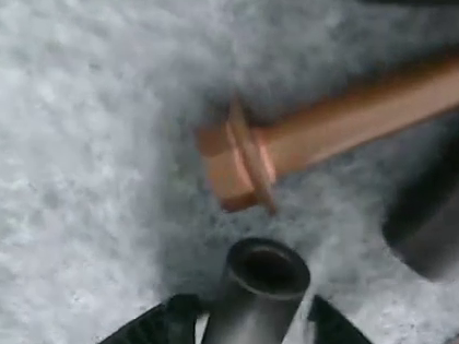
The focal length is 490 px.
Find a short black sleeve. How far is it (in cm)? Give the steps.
Pixel: (251, 318)
Endpoints: (212, 305), (287, 330)
Size in pixels = √((287 - 212)² + (330 - 305)²) = 79 px
Actual size ≈ 1.7 cm
Depth = focal length × actual size / size in pixels = 490 × 1.7 / 79 = 10.5 cm
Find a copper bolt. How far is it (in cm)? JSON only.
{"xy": [364, 110], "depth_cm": 8.0}
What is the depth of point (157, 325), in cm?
11.2
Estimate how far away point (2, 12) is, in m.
0.079
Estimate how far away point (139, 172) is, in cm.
9.7
